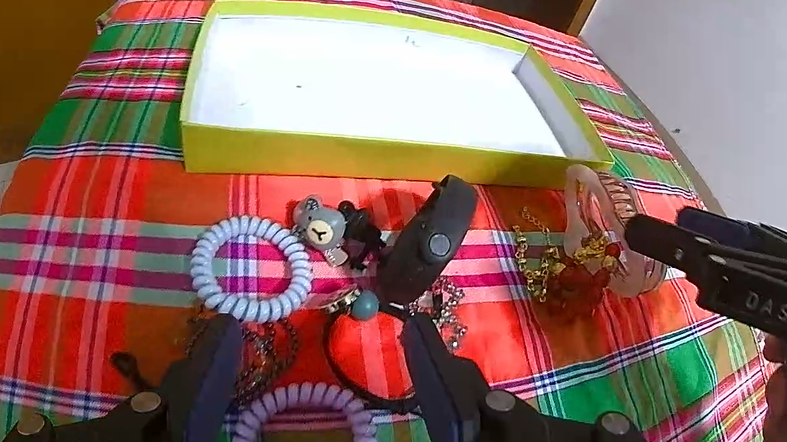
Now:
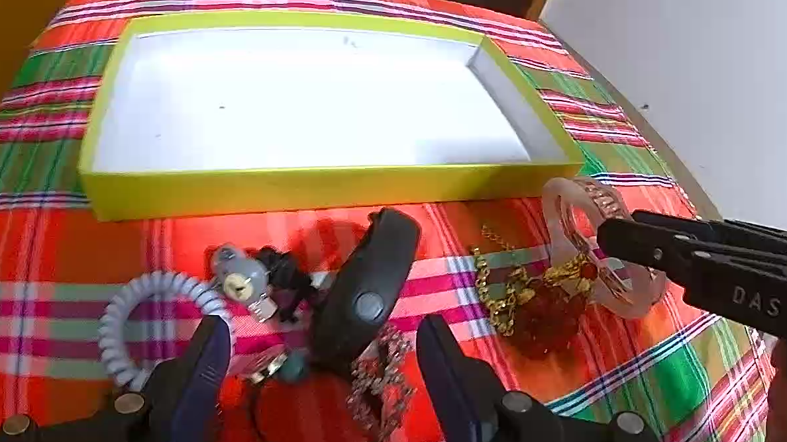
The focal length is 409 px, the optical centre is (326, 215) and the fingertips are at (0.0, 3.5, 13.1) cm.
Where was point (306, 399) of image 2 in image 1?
[372, 332]
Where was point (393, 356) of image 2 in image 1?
[447, 303]
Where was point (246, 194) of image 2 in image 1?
[326, 158]
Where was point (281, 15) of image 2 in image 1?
[348, 11]
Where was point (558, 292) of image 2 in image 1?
[585, 267]
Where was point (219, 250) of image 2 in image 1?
[304, 201]
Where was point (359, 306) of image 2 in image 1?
[431, 244]
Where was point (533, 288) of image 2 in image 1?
[564, 262]
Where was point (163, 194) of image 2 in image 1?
[253, 149]
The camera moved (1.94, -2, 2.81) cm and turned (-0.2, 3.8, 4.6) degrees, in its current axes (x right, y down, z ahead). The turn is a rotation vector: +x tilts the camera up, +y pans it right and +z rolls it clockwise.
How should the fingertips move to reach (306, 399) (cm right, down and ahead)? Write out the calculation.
Same point in image 1: (372, 332)
Lens distortion: too large to triangulate
Depth: about 14.4 cm
Right of the camera: about -0.8 cm
Down from the camera: about 7.0 cm
From the fingertips = (right, down, depth) - fingertips = (-0.8, 7.0, 14.4) - (0.0, 3.5, 13.1) = (-0.8, 3.5, 1.3) cm
Between the fingers? no
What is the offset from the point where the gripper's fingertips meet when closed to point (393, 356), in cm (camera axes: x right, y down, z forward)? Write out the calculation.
Same point in image 1: (447, 303)
Lens distortion: small
Corrected for the turn = (447, 303) rotated by (0.2, -3.8, -4.6) degrees = (424, 291)
Disparity in y = 291 - 356 = -65 px
Pixels from centre = 291 - 215 = 76 px
Depth = (focal length * move down - pixels from centre * move ahead) / disparity = (409 * (-2) - 76 * 2.81) / (-65) = (-818 - 213.56) / (-65) = -1031.56 / (-65) = 15.9 cm
Right of the camera: about 2.8 cm
Down from the camera: about 5.8 cm
From the fingertips = (right, down, depth) - fingertips = (2.8, 5.8, 15.9) - (0.0, 3.5, 13.1) = (2.8, 2.3, 2.8) cm
Between the fingers? no
